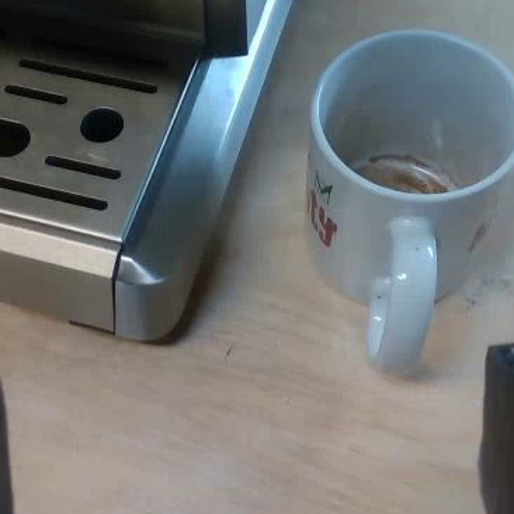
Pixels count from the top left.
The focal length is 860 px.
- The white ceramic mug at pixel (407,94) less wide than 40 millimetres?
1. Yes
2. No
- 2
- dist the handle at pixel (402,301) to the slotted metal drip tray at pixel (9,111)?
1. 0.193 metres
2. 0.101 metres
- 1
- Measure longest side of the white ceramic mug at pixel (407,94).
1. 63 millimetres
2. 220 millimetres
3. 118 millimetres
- 3
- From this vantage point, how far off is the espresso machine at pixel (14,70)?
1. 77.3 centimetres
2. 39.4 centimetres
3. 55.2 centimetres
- 2
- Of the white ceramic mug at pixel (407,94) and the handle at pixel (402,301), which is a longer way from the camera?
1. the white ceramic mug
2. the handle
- 1
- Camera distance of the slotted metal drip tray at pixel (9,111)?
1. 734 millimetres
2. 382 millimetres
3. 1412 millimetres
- 2
